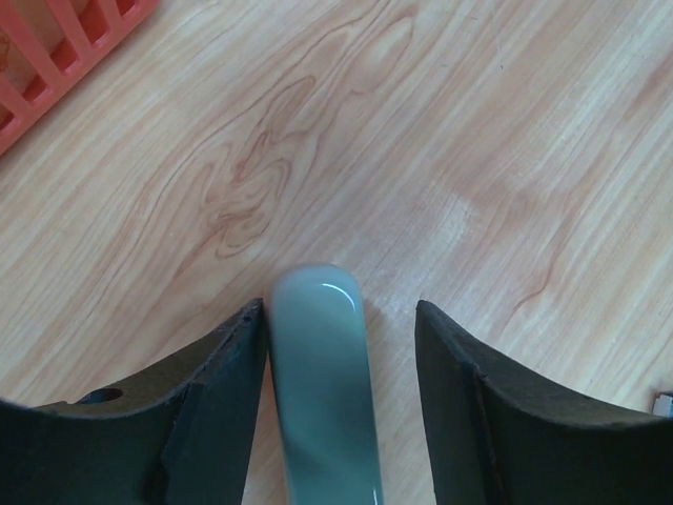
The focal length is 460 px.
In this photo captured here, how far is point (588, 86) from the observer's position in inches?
7.97

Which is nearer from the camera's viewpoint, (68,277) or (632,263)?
(68,277)

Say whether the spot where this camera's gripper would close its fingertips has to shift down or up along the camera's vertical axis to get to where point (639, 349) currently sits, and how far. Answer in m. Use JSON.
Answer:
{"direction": "down", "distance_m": 0.022}

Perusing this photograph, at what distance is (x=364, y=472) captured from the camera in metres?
0.13

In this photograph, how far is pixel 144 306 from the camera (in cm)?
16.9

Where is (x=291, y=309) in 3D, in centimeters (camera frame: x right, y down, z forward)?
(-1.2, 1.6, 12.4)

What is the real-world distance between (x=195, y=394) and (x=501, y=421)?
0.165 ft

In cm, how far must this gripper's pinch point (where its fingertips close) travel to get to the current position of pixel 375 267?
3.7

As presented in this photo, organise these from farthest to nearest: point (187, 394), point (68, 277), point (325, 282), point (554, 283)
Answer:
point (554, 283) → point (68, 277) → point (325, 282) → point (187, 394)

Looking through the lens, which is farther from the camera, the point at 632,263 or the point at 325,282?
the point at 632,263

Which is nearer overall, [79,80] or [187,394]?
[187,394]

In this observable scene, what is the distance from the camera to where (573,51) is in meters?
0.20

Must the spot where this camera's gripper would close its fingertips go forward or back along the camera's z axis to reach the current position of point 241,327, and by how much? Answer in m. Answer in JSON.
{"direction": "back", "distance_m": 0.034}

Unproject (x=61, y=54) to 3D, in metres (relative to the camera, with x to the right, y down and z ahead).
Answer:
(-0.091, -0.066, 0.152)

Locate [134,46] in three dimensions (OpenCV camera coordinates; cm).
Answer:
(-8.0, -8.2, 18.1)

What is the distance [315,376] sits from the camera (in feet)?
0.41

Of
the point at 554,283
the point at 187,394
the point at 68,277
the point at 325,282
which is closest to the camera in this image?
the point at 187,394

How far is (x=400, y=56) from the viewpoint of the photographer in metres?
0.19

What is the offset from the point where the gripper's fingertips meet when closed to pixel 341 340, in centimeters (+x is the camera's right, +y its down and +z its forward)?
(0.0, 0.5, -2.4)

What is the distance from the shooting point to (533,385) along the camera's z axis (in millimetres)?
83

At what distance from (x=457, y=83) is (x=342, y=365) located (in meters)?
0.14

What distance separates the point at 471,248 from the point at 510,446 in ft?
0.42

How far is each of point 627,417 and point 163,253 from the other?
0.15 m

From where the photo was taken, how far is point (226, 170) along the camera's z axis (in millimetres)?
179

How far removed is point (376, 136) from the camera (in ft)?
0.62

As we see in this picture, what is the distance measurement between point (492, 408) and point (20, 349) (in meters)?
0.16
